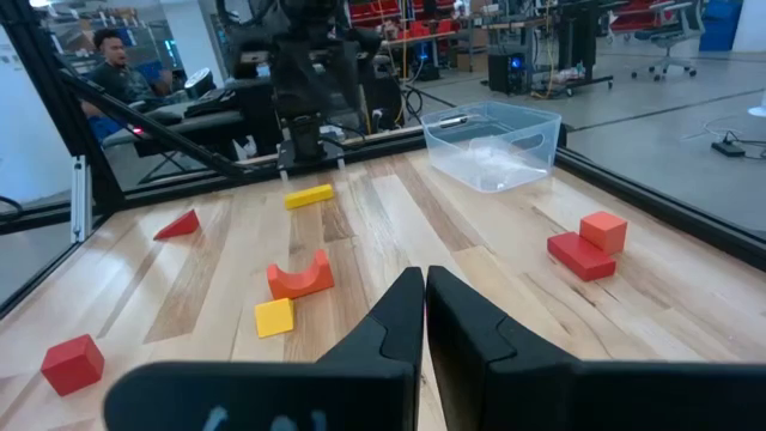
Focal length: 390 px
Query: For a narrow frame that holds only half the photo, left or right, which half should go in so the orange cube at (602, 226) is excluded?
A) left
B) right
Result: A
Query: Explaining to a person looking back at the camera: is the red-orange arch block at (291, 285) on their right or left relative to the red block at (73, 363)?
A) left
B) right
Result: A
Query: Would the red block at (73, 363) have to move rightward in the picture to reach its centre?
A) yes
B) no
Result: A
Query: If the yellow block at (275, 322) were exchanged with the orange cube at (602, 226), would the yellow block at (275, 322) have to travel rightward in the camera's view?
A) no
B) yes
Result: B
